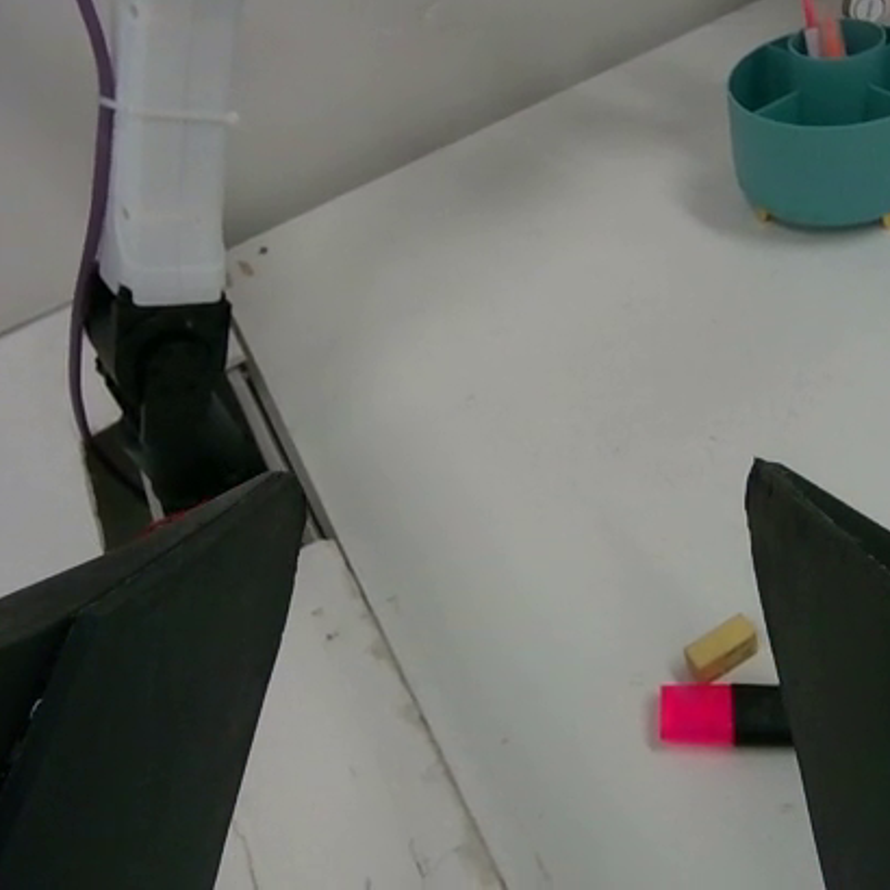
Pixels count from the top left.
range to the beige eraser @ (726, 645):
0.391 m.
sideways move to the beige eraser @ (726, 645):
Right 0.084 m.
